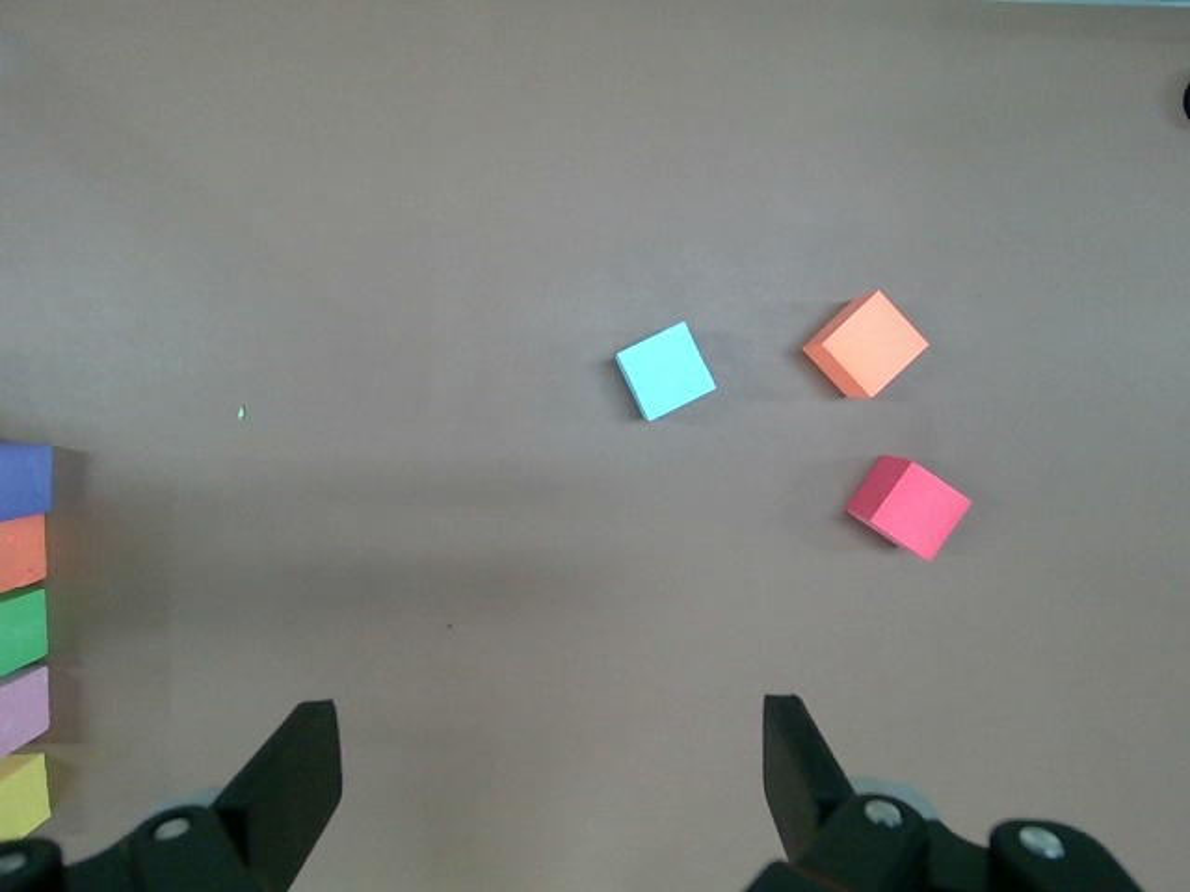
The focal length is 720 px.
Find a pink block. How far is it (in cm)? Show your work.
Location: (915, 510)
Opposite edges: (867, 477), (949, 532)
Apparent size = sqrt((949 - 867)^2 + (532 - 477)^2) = 99 px
Real size ≈ 7.8 cm
Distance = focal length * real size / apparent size = 720 * 7.8 / 99 = 56.7 cm
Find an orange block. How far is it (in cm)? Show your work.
Location: (869, 342)
Opposite edges: (831, 378), (900, 313)
Apparent size = sqrt((900 - 831)^2 + (378 - 313)^2) = 95 px
Real size ≈ 7.2 cm
Distance = focal length * real size / apparent size = 720 * 7.2 / 95 = 54.6 cm
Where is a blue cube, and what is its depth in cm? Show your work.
Location: (666, 376)
Opposite edges: (630, 389), (700, 354)
Apparent size = sqrt((700 - 630)^2 + (389 - 354)^2) = 78 px
Real size ≈ 6.1 cm
Distance = focal length * real size / apparent size = 720 * 6.1 / 78 = 56.3 cm
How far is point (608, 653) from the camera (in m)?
0.647
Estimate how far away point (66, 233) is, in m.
0.612
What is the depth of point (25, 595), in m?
0.614
